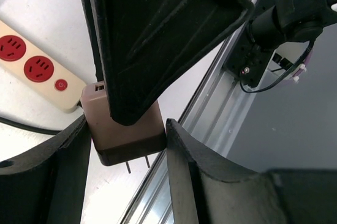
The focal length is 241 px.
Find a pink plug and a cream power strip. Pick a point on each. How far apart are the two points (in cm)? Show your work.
Pink plug: at (129, 132), depth ≈ 13.0 cm
Cream power strip: at (7, 46), depth ≈ 30.7 cm
Gap across the image ≈ 18.5 cm
Depth gap = 30.7 - 13.0 = 17.7 cm
Distance = sqrt(gap across the image^2 + depth gap^2) = sqrt(18.5^2 + 17.7^2) = 25.6 cm
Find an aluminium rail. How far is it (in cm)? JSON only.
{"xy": [214, 99], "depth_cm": 39.7}
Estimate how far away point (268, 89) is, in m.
0.416
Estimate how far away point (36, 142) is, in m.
0.324
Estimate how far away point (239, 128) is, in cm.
39.7
